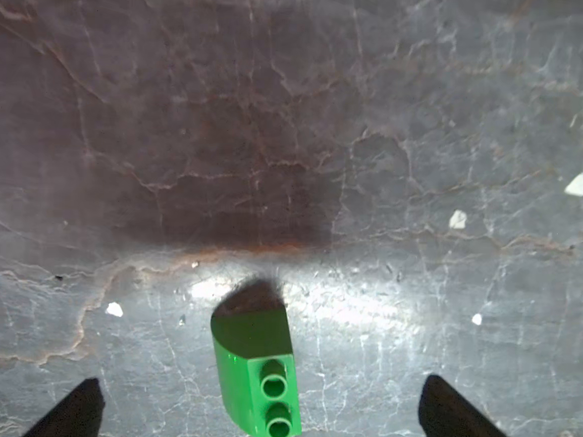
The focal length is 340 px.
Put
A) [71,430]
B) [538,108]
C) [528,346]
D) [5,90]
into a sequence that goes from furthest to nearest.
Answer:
[528,346], [538,108], [5,90], [71,430]

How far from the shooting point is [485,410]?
0.169 meters

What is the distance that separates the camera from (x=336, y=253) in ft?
0.463

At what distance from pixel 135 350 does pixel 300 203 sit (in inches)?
3.60

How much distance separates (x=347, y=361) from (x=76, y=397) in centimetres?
10.7

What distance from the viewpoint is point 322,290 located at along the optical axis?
0.145 metres

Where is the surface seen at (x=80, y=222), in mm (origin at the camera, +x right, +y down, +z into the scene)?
(-83, 1, 126)

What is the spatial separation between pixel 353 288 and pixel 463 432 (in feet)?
0.226

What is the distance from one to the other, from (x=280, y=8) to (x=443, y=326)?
0.137 m

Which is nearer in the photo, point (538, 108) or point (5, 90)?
point (5, 90)

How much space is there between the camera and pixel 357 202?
0.137 metres

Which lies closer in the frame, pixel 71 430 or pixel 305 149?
pixel 71 430

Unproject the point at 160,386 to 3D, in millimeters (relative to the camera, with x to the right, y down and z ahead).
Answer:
(-58, 68, 148)

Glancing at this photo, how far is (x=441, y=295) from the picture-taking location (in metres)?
0.151

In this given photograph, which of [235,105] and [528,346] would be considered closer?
[235,105]

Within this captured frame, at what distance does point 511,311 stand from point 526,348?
0.020 metres

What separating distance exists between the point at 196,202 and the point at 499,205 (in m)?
0.120

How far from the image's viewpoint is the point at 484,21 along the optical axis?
12.5 cm

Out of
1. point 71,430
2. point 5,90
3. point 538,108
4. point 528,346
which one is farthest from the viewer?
point 528,346

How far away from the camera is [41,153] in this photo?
0.118 metres

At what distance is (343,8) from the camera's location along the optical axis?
118mm

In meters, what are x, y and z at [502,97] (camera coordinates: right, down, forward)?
(0.078, -0.042, 0.132)

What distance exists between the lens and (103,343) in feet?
0.459
